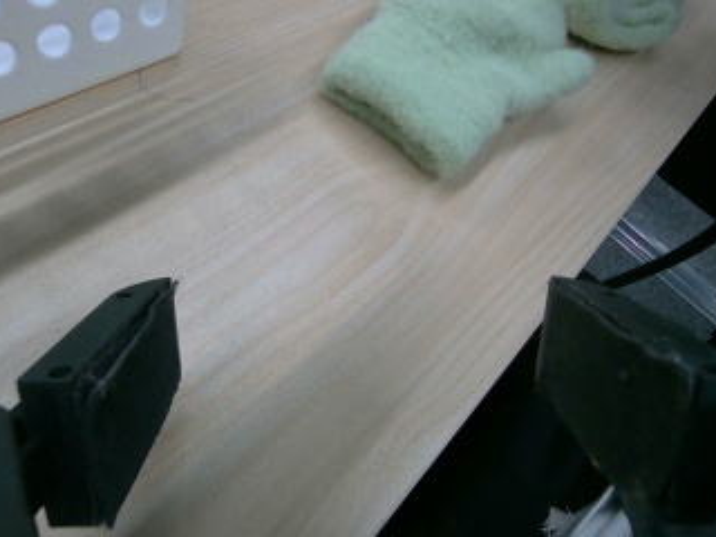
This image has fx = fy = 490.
Camera-wise, the spot at (x=591, y=312) or the spot at (x=280, y=506), which is closer?
spot at (x=591, y=312)
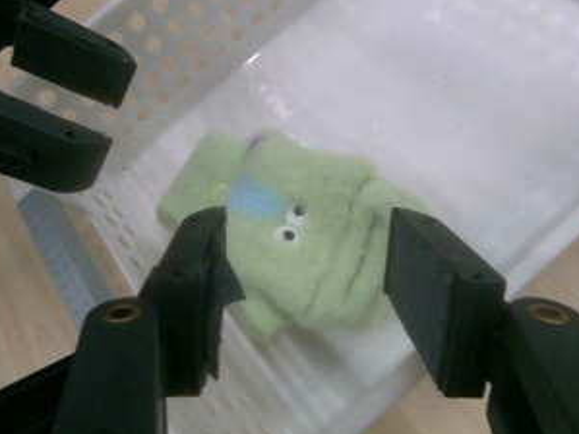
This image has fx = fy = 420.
Camera-wise, the spot at (x=82, y=6) or the spot at (x=204, y=248), which is closer?
spot at (x=204, y=248)
